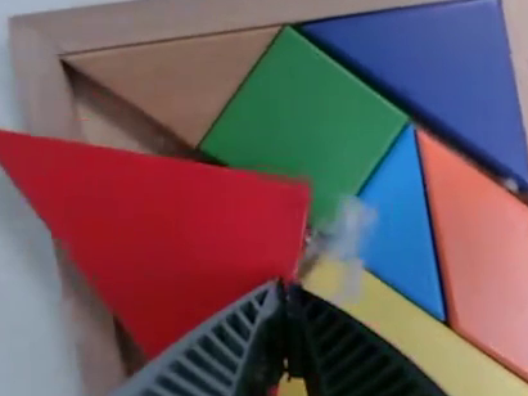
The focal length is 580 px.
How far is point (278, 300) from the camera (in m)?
0.12
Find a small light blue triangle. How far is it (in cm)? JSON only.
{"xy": [402, 224], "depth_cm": 12.8}
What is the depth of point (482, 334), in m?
0.13
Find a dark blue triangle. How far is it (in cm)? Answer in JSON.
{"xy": [434, 55], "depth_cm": 12.3}
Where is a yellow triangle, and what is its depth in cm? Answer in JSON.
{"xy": [422, 347], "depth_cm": 13.2}
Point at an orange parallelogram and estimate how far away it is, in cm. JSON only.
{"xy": [493, 261], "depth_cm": 13.1}
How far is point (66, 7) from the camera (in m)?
0.12
